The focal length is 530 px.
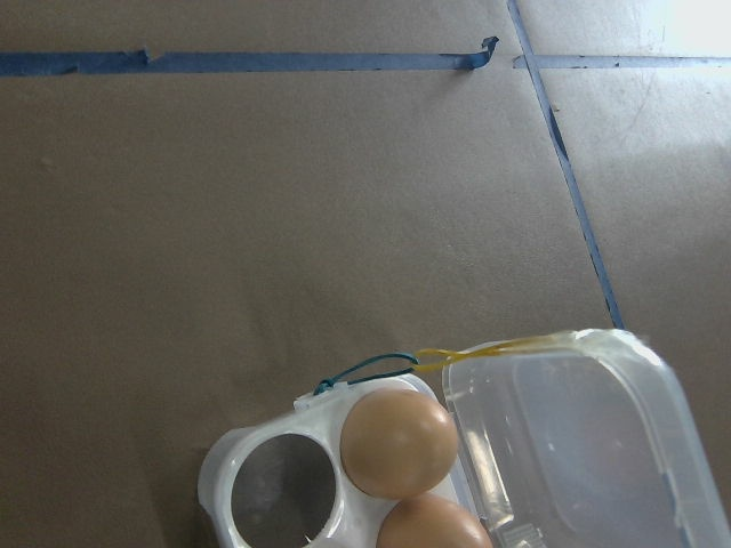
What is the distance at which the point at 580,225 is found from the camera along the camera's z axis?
0.370 metres

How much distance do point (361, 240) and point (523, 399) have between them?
0.359ft

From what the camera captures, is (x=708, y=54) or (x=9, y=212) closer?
(x=9, y=212)

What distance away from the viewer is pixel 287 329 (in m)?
0.242

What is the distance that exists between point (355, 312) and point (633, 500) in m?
0.142

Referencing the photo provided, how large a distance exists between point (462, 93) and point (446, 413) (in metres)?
0.212

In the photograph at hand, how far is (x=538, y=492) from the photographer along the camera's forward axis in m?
0.235

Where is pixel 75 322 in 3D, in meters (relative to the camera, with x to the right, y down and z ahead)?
(-0.109, 0.017, 0.199)

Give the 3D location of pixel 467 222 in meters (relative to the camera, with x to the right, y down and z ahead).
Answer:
(0.060, -0.033, 0.314)

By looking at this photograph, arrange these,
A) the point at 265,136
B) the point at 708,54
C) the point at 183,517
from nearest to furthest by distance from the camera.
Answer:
the point at 183,517, the point at 265,136, the point at 708,54

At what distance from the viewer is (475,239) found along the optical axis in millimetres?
315

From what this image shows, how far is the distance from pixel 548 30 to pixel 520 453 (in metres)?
0.317

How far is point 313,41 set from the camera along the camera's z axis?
0.926 feet

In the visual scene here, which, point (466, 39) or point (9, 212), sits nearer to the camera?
point (9, 212)

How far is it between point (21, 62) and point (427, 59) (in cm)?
21.5

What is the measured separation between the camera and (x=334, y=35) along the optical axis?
291 mm

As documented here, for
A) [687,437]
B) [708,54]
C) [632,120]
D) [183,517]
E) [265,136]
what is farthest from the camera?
[708,54]

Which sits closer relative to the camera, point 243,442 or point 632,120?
point 243,442

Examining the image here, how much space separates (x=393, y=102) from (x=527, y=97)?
0.388 feet

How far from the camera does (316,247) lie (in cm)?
25.8

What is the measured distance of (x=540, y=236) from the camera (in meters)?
0.346

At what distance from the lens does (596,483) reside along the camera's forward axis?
219 millimetres

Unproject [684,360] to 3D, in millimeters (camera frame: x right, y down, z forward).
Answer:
(243, 63, 404)
